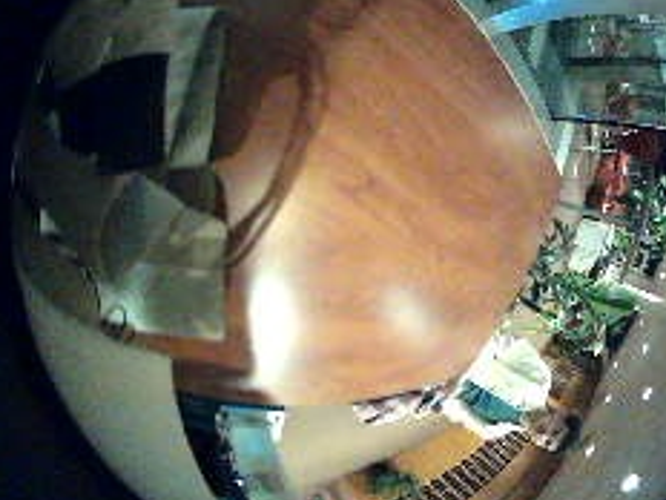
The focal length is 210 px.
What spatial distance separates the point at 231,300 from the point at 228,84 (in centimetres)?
19.2

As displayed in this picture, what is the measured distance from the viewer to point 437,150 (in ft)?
0.68

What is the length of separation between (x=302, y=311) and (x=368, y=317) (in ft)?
0.29

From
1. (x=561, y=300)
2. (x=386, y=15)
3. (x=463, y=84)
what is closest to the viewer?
(x=386, y=15)

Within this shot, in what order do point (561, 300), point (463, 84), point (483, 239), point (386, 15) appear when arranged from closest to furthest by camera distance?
point (386, 15), point (463, 84), point (483, 239), point (561, 300)

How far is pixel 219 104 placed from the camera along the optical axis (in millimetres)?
144

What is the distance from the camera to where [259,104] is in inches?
5.95

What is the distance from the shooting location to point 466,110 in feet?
0.63

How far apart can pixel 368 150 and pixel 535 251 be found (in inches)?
20.62

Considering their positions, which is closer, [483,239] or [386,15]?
[386,15]

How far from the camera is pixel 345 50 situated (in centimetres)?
14.1

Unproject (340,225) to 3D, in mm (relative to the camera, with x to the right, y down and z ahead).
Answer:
(7, -24, 216)

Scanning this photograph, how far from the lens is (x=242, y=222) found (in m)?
0.19

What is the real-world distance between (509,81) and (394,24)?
0.22m

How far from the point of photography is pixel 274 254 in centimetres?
21.1

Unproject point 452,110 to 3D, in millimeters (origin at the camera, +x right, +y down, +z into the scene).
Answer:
(132, -160, 188)

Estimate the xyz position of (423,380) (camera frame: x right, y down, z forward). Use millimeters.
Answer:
(177, 300, 425)

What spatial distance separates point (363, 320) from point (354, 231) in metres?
0.13

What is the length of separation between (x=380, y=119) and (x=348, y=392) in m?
0.41

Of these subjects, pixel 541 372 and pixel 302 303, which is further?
pixel 541 372

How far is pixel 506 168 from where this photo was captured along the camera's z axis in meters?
0.25

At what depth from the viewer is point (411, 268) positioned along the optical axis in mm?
270

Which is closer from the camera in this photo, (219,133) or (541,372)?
(219,133)
